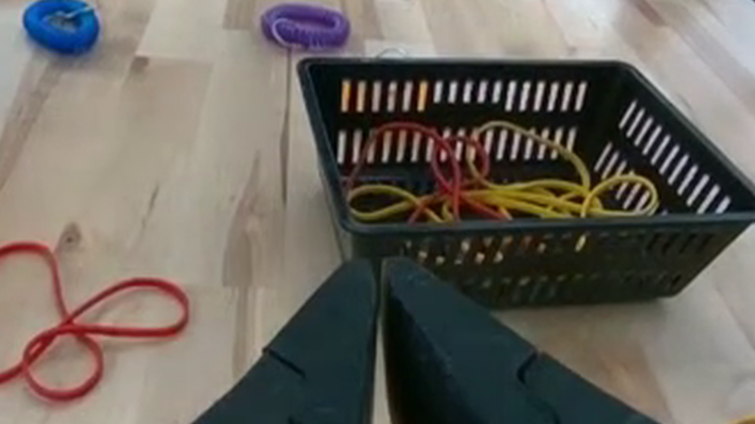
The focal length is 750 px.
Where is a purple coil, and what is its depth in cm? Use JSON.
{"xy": [308, 26], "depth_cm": 46.4}
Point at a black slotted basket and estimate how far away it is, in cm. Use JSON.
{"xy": [526, 262], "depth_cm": 25.9}
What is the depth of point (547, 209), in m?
0.322
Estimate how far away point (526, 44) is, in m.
0.483
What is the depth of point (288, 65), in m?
0.432
